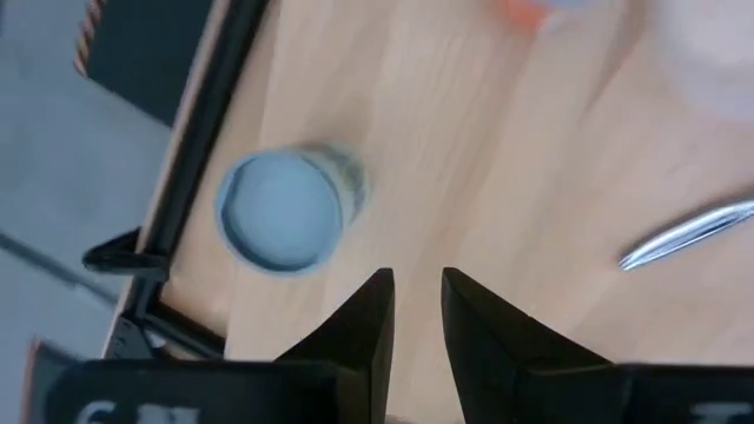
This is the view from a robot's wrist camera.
Input: The small metal utensil on the left side of the tool?
A: No
B: Yes
Output: A
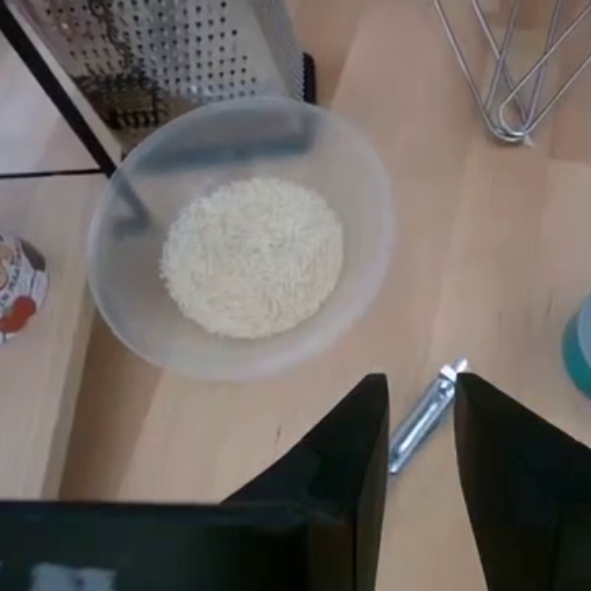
Input: The small metal utensil at (421, 421) on the left side of the tool?
A: No
B: Yes
Output: A
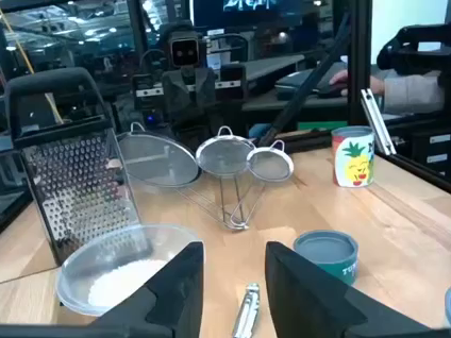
Input: The bowl at (116, 262) on the left side of the tool?
A: Yes
B: No
Output: A
